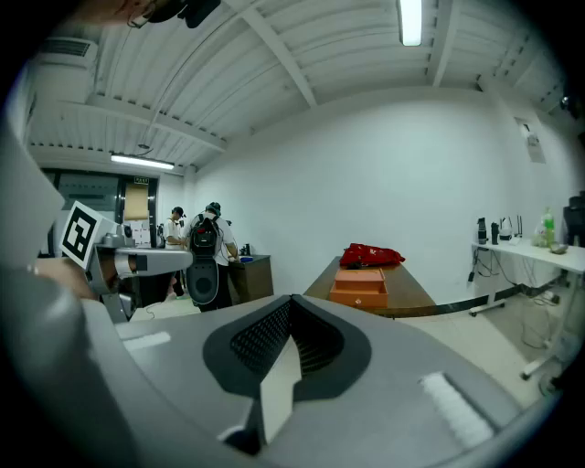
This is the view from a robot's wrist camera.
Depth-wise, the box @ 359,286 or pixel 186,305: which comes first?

the box @ 359,286

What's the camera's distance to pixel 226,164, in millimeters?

around 2226mm

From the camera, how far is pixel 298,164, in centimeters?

around 160.3cm

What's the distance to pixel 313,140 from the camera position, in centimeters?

around 150.1cm

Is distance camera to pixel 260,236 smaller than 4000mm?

yes

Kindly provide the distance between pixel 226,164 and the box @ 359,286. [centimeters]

around 268.7cm

